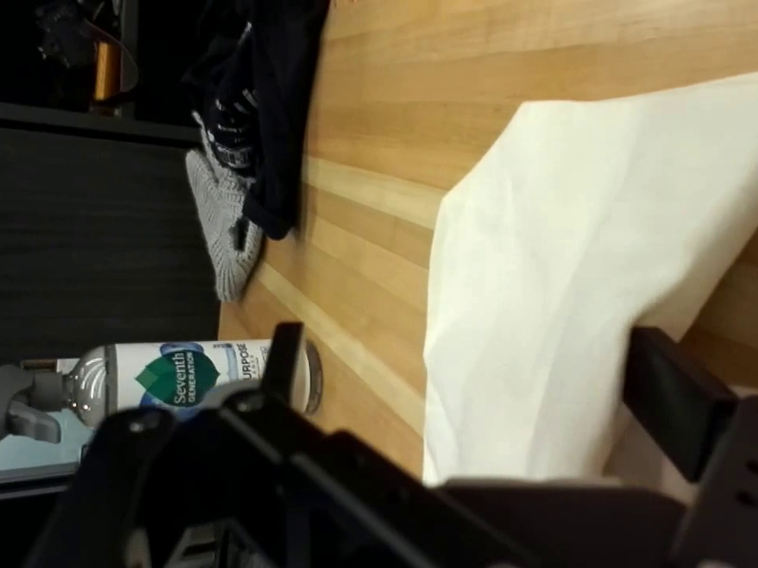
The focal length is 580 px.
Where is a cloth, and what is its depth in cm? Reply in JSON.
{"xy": [234, 237], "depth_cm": 66.4}
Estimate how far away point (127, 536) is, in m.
0.079
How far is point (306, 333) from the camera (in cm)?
56.2
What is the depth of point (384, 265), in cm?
42.7
